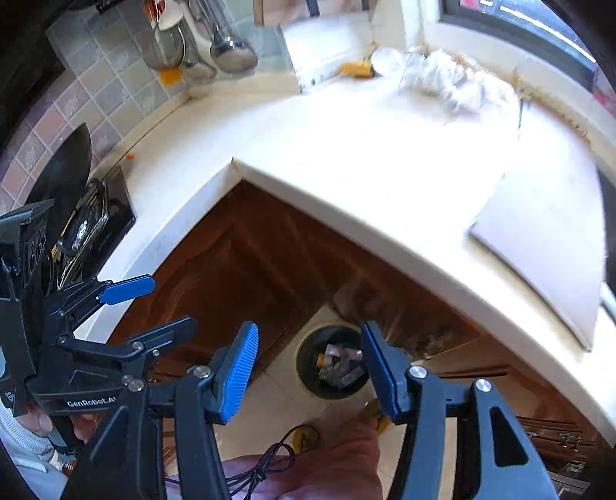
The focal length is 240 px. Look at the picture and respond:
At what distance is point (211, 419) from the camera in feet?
0.201

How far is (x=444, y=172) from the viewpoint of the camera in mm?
184

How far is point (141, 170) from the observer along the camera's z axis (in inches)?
14.53

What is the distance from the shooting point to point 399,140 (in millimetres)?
217

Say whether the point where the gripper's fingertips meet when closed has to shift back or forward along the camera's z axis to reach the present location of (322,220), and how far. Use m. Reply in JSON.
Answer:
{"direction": "forward", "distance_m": 0.093}

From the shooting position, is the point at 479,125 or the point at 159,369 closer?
the point at 479,125

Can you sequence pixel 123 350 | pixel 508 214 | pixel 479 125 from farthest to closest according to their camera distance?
pixel 479 125 → pixel 508 214 → pixel 123 350

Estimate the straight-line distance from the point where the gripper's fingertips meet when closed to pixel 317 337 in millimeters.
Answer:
612

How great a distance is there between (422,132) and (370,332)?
23.7 cm

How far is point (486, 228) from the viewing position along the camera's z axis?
0.468ft

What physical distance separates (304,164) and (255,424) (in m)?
0.939

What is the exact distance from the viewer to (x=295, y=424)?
74.0 cm

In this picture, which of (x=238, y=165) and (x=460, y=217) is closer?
(x=460, y=217)

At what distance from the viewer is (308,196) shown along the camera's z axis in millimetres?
210

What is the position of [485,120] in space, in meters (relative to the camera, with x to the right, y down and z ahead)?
(0.245, -0.198, 0.212)

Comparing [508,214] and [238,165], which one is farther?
[238,165]

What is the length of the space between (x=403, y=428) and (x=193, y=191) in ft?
3.026

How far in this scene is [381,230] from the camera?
17.3cm

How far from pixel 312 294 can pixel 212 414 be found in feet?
2.327

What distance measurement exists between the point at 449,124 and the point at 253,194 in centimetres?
29.2

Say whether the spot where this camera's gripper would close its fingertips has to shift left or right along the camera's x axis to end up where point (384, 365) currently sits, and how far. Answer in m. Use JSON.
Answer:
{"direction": "right", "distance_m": 0.028}

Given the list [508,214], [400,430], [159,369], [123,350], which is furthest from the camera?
[400,430]

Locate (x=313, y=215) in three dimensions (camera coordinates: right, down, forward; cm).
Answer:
(0.4, -4.7, 22.8)

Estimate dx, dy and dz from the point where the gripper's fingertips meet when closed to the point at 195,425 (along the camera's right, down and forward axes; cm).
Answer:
(-3.4, 1.0, -7.9)

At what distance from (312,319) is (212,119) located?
74.1 cm

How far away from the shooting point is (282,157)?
24.4 centimetres

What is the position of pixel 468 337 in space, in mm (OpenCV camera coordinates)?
(154, 71, 181)
